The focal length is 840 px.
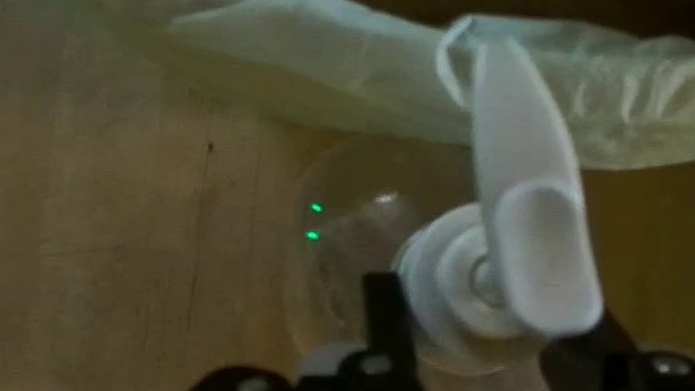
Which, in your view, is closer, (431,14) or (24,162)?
(431,14)

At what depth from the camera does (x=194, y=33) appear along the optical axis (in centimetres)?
17.4

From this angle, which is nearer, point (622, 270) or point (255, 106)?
point (255, 106)

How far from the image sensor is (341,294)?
0.38 m

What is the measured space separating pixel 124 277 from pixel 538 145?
26.6 cm

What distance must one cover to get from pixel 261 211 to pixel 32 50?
125mm

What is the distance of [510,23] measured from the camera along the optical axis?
0.18 m

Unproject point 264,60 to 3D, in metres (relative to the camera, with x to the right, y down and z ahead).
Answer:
(-0.017, -0.028, 0.175)

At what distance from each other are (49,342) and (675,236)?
291 mm

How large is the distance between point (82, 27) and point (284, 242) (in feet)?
0.44

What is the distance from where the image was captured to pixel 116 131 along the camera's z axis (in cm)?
37.6

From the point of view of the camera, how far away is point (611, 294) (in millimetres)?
391

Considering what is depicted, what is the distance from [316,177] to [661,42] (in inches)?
8.48

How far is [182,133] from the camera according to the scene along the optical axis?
0.38 meters

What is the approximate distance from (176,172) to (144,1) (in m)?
0.21

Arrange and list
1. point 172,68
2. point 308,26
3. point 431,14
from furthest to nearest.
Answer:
point 431,14 → point 172,68 → point 308,26

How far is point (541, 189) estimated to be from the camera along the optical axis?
142 mm

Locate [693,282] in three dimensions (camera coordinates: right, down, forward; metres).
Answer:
(0.161, 0.041, 0.394)

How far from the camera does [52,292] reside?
0.37 meters

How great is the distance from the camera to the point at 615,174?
0.40 meters

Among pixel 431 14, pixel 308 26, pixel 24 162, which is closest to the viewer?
pixel 308 26

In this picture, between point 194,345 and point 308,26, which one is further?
point 194,345

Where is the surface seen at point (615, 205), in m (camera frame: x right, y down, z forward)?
(0.124, 0.005, 0.394)
